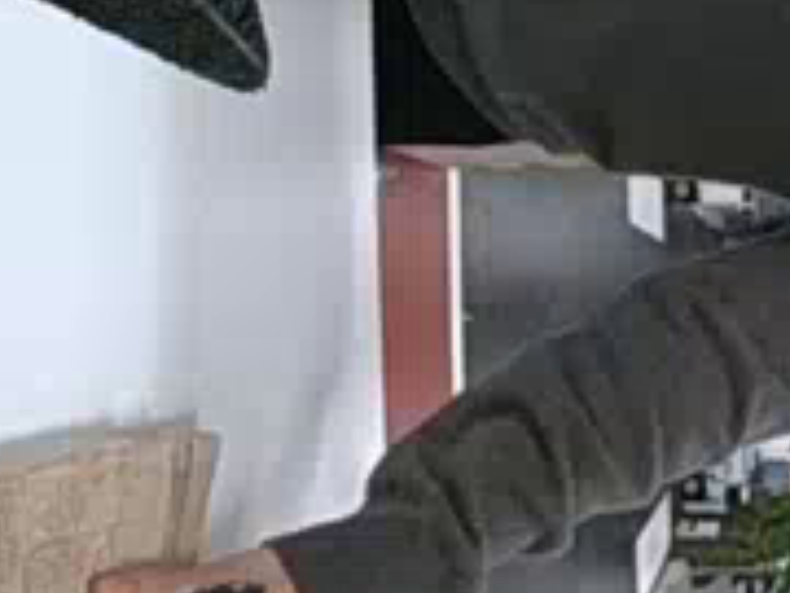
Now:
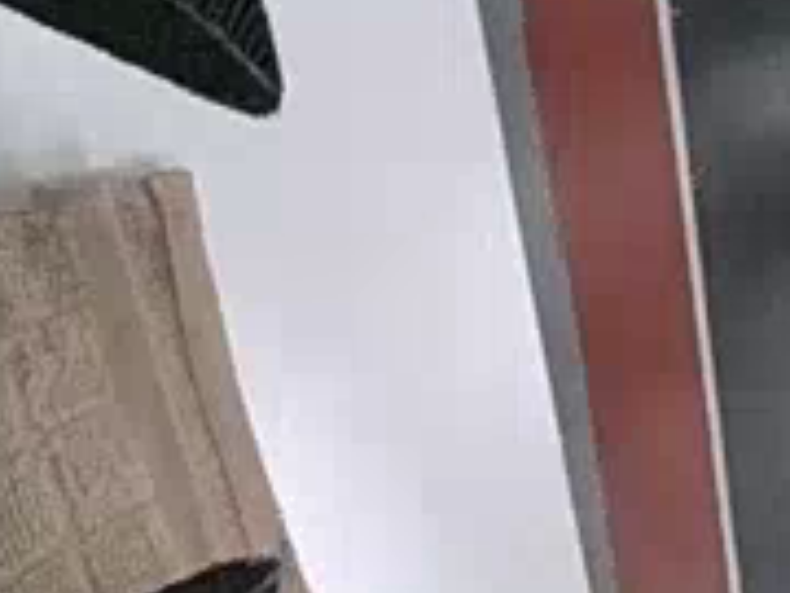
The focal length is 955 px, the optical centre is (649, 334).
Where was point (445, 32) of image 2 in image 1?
[362, 347]
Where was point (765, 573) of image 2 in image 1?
out of view
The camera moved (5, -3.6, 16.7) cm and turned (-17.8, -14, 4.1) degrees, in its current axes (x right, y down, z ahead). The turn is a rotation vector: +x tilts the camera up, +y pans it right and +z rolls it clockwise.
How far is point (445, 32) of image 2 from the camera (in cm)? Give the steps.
Same point in image 1: (362, 347)
Lens distortion: small
With the camera's turn undone = (362, 347) rotated by (17.8, 14, -4.1) degrees = (589, 59)
Shift in x = 589 − 445 = 144 px
Pixels from centre = 589 − 649 = -60 px
Depth = (focal length × move right − pixels from centre × move ahead) / shift = (955 × 5 − (-60) × 16.7) / 144 = (4775 − (-1002)) / 144 = 5777 / 144 = 40.1 cm
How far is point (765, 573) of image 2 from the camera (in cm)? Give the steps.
Same point in image 1: out of view, so can't triangulate
Depth by eye ≈ 385.0 cm
